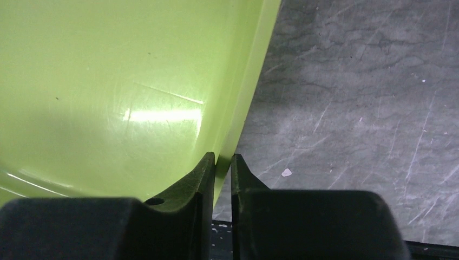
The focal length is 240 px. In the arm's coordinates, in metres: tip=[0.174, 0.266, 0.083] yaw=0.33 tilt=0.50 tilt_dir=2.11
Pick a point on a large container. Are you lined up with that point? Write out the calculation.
Large container: at (129, 74)
Where the gripper would land: (237, 119)
Offset right in the image ≈ -0.095 m
Offset up in the image ≈ 0.041 m
Image right, in the arm's axes = (cos(yaw), sin(yaw)) = (cos(0.33), sin(0.33)) = (0.946, 0.324)
Image up, in the arm's axes = (-sin(yaw), cos(yaw)) = (-0.324, 0.946)
Move = offset right * image right + offset up * image up = -0.095 * (0.946, 0.324) + 0.041 * (-0.324, 0.946) = (-0.103, 0.008) m
Target = tip + move = (0.174, 0.266) + (-0.103, 0.008) = (0.071, 0.274) m
Distance to move = sqrt((-0.103)^2 + 0.008^2) = 0.103 m
Lined up (within 0.02 m)? 0.103 >= 0.02, so no
